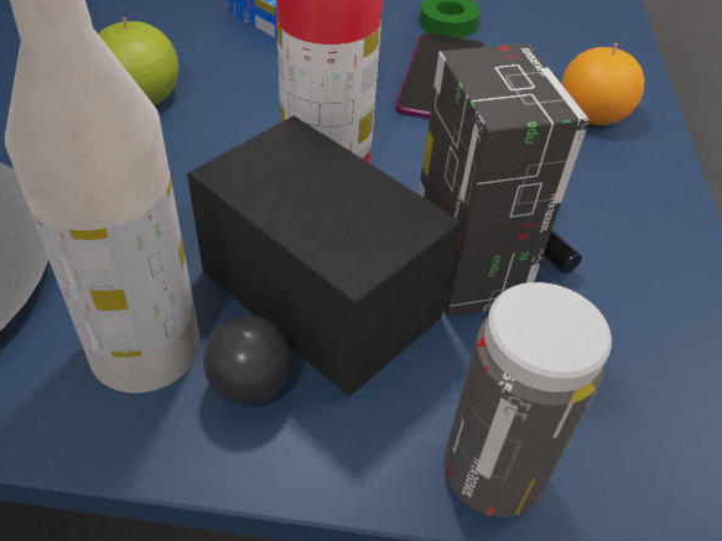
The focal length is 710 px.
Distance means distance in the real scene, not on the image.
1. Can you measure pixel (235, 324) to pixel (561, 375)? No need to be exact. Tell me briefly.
Straight-line distance, pixel (235, 324) to pixel (561, 375): 21 cm.
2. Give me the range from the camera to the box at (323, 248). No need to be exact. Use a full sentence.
The picture puts the box at (323, 248) at a depth of 43 cm.
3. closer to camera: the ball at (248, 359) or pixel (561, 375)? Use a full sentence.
Comparing the ball at (248, 359) and pixel (561, 375), the smaller distance from the camera belongs to pixel (561, 375).
